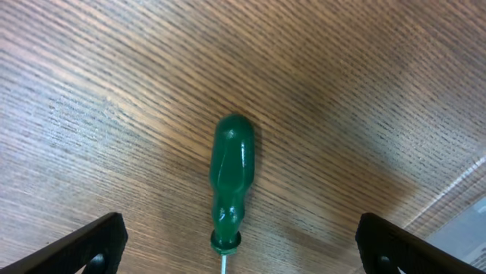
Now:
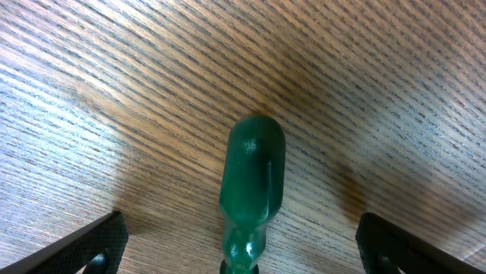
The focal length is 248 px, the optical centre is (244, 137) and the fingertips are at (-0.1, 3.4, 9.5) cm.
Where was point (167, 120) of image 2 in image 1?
[171, 119]
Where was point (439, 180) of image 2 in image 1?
[374, 163]
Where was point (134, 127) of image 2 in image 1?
[146, 124]
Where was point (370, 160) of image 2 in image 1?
[321, 149]
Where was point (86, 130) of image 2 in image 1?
[112, 127]
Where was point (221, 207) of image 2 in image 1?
[210, 181]
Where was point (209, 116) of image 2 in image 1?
[202, 115]
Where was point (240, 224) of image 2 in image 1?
[224, 192]
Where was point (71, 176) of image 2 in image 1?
[97, 163]
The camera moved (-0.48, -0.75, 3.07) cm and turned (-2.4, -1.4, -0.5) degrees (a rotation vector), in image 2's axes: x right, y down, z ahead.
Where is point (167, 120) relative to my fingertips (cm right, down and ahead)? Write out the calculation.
Match in image 1: (171, 119)
Lens distortion: small
Corrected for the turn = (171, 119) rotated by (2.4, 1.4, 0.5) degrees = (177, 108)
Disparity in y = 108 - 120 = -12 px
Pixels from centre = 108 - 137 = -29 px
Depth = (focal length * move down - pixels from centre * move ahead) / disparity = (248 * (-0.75) - (-29) * 3.07) / (-12) = (-186 - (-89.03)) / (-12) = -96.97 / (-12) = 8.1 cm
Right of the camera = (x - centre x) * depth / focal length = (167 - 244) * 8.1 / 248 = -2.5 cm
Down from the camera = (y - centre y) * depth / focal length = (120 - 137) * 8.1 / 248 = -0.6 cm
Offset = (right, down, depth) - fingertips = (-2.5, -0.6, 8.1) - (-0.1, 3.4, 9.5) = (-2.4, -4.0, -1.4) cm
Between the fingers? no
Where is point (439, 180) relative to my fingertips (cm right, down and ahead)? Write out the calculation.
Match in image 1: (374, 163)
Lens distortion: small
Corrected for the turn = (374, 163) rotated by (2.4, 1.4, 0.5) degrees = (381, 154)
Disparity in x = 381 - 439 = -58 px
Pixels from centre = 381 - 244 = 137 px
Depth = (focal length * move right - pixels from centre * move ahead) / disparity = (248 * (-0.48) - 137 * 3.07) / (-58) = (-119.04 - 420.59) / (-58) = -539.63 / (-58) = 9.3 cm
Right of the camera: about 7.5 cm
Down from the camera: about 1.6 cm
Offset = (right, down, depth) - fingertips = (7.5, 1.6, 9.3) - (-0.1, 3.4, 9.5) = (7.6, -1.8, -0.2) cm
Between the fingers? no
